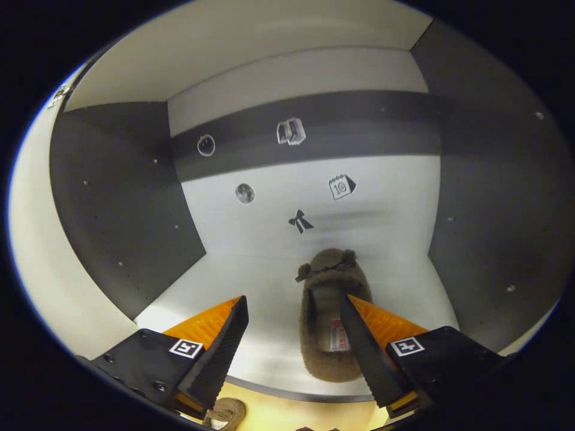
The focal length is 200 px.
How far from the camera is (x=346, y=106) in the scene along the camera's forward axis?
0.755 feet

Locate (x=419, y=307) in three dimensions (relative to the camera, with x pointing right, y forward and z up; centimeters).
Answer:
(17.7, 18.3, -13.9)

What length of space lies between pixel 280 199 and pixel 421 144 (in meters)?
0.25

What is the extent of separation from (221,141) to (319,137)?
0.557 ft

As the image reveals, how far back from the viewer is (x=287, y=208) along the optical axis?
1.064 ft

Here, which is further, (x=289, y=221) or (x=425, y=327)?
(x=289, y=221)

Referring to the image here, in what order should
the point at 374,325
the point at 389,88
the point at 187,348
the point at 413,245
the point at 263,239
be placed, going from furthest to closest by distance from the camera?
the point at 263,239 → the point at 413,245 → the point at 389,88 → the point at 374,325 → the point at 187,348

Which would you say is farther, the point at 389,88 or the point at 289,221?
the point at 289,221

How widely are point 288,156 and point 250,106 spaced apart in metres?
0.12

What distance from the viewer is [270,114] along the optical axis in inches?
10.39

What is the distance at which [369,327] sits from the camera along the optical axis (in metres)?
0.09

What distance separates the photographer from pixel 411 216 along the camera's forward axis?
0.882ft

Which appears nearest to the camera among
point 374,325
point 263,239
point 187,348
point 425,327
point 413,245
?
point 187,348

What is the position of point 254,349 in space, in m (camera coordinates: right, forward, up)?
(-0.040, 0.171, -0.179)

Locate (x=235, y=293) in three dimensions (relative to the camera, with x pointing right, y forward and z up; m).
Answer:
(-0.086, 0.282, -0.145)

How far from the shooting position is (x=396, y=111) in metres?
0.21

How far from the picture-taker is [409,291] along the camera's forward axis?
8.60 inches

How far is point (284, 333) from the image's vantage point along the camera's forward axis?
0.638 feet

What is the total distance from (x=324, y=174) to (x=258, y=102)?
17.6 cm

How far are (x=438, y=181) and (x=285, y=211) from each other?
26.8cm

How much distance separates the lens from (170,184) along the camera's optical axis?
1.135ft

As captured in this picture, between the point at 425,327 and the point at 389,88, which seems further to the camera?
the point at 389,88

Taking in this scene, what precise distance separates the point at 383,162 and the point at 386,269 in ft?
0.65
